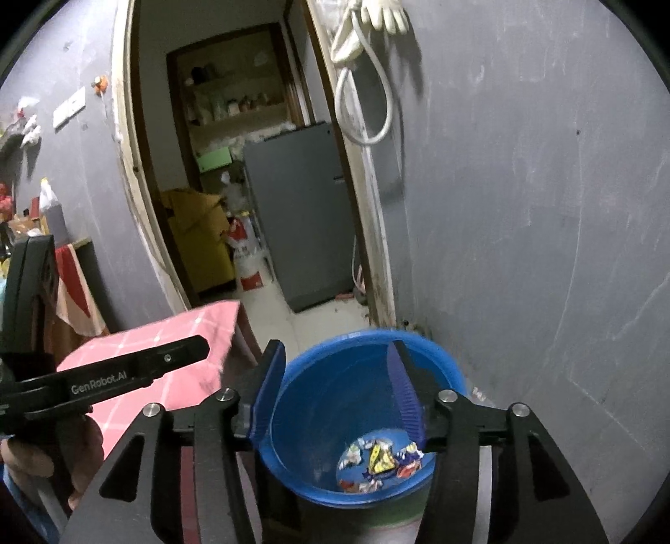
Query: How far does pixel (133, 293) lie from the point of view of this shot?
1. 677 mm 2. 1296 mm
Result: 1. 677 mm
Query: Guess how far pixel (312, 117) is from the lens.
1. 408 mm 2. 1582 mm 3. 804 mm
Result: 2. 1582 mm
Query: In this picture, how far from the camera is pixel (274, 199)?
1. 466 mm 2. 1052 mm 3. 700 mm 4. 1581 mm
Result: 2. 1052 mm
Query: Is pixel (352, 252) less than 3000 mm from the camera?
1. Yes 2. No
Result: 1. Yes
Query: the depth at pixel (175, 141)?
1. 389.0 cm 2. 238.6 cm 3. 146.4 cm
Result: 3. 146.4 cm
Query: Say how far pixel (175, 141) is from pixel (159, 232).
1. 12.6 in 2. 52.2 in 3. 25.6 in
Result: 2. 52.2 in
